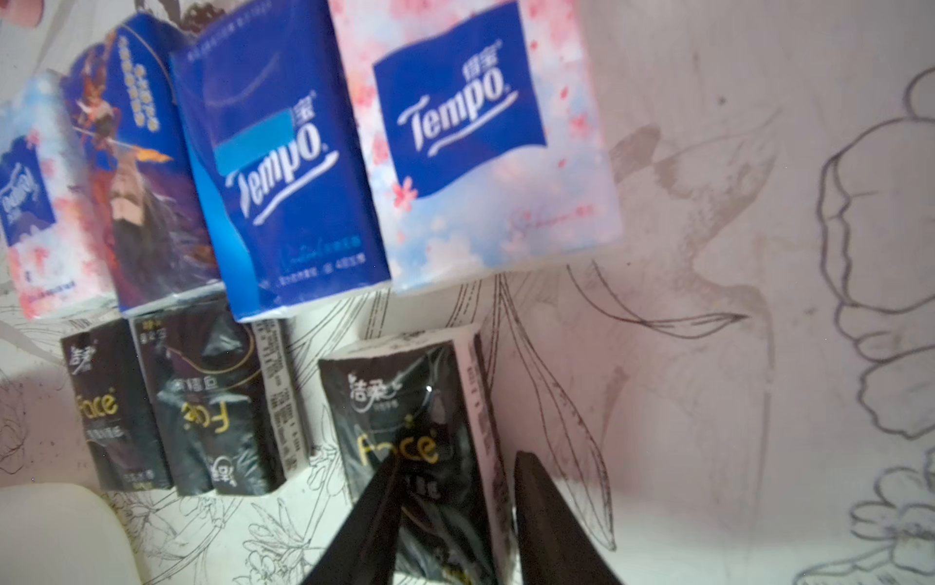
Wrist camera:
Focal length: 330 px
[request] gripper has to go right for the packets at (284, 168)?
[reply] no
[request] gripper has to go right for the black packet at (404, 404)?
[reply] no
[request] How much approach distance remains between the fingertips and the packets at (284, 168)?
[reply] The approach-axis offset between the TCP and the packets at (284, 168) is 0.022 metres.
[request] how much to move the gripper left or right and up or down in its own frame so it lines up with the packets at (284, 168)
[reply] The in-plane displacement from the gripper axis to the packets at (284, 168) amounts to 0.044 metres to the left and 0.076 metres up.
